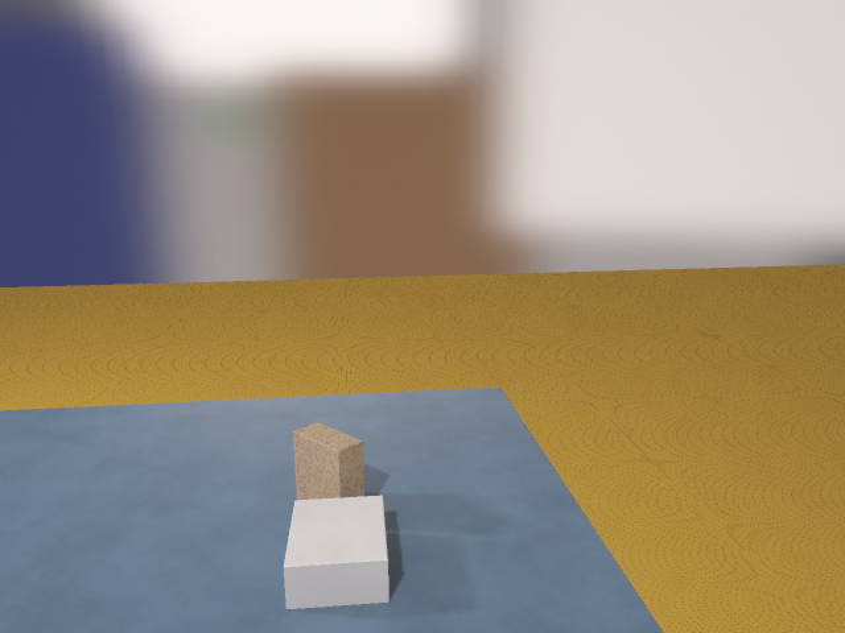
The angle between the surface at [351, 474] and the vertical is 0 deg.
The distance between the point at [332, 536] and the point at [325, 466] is 8.5 cm.
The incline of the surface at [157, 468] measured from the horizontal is 0 deg.
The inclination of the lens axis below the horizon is 14 deg.
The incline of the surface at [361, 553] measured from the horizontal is 0 deg.
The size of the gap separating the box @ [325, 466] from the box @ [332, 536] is 1.2 cm.
